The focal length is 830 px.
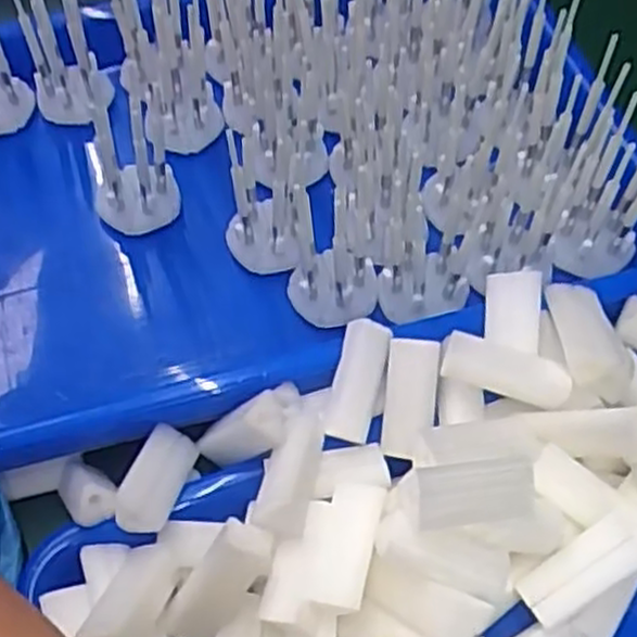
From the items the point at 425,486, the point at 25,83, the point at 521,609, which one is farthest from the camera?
the point at 25,83

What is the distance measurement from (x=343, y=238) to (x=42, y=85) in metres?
0.177

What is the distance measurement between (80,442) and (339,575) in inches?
4.66

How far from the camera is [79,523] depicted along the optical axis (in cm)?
29.7

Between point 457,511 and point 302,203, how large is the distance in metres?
0.135

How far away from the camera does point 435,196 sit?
389 mm

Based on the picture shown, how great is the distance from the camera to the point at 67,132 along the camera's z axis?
43.3cm

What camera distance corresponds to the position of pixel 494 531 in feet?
0.924

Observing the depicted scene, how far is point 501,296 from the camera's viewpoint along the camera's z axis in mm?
326

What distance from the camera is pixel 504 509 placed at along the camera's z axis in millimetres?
277

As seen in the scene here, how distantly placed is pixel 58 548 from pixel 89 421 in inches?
2.00

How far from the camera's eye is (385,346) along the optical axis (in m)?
0.320

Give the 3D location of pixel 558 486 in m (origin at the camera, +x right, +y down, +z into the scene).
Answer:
(0.088, 0.063, 0.303)

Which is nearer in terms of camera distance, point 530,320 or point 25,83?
point 530,320

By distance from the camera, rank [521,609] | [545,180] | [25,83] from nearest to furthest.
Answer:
[521,609] < [545,180] < [25,83]

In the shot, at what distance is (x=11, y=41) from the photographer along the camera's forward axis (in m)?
0.419

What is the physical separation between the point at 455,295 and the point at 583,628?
143 mm

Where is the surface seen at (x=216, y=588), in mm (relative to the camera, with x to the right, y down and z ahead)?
(-37, 98, 287)

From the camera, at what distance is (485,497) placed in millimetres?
272

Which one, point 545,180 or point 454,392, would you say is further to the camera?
point 545,180

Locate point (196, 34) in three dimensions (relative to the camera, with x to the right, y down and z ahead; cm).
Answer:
(-5.5, -12.5, 38.7)

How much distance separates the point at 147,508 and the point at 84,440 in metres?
0.046

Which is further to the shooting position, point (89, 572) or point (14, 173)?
point (14, 173)
